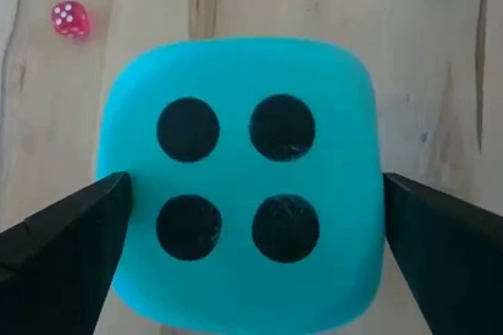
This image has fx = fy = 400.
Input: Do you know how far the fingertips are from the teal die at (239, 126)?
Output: 0.7 in
